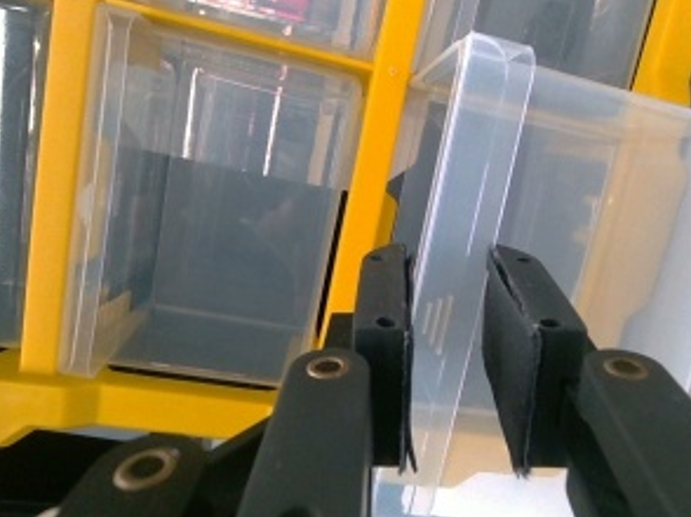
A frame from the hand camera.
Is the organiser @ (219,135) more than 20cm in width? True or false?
False
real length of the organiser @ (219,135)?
11.5cm
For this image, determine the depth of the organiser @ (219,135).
16.9cm
